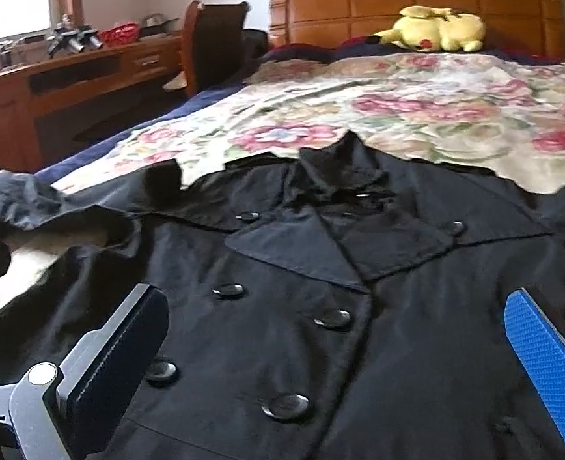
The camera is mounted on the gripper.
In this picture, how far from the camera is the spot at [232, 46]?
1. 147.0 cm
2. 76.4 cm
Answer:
1
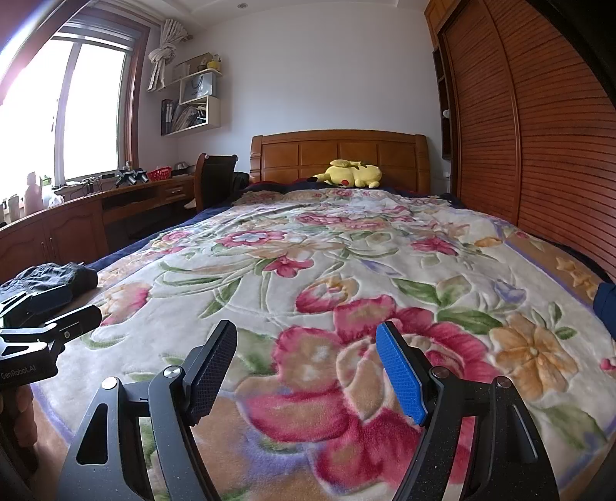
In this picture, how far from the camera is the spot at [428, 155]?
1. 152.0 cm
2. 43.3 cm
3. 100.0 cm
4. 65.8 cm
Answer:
1
